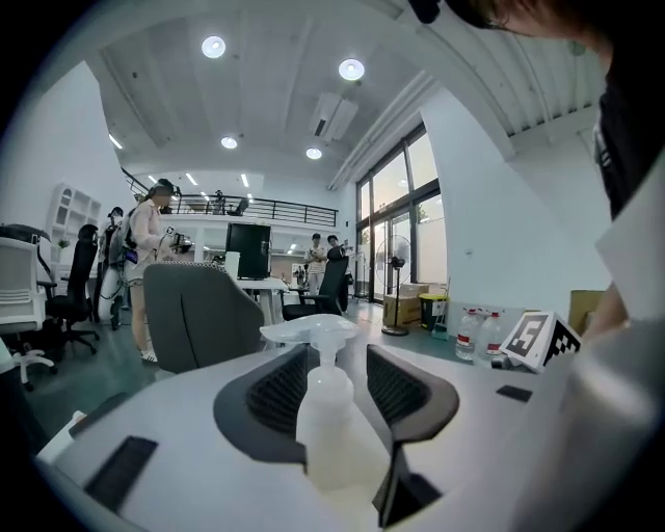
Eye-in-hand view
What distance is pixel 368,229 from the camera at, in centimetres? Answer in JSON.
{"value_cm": 505.4}

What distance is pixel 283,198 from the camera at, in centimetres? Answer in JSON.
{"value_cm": 571.7}

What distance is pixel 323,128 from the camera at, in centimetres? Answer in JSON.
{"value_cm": 376.3}

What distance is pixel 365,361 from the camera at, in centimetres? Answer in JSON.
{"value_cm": 142.1}

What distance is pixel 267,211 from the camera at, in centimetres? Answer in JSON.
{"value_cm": 555.3}

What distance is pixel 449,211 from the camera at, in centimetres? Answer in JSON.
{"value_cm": 213.9}

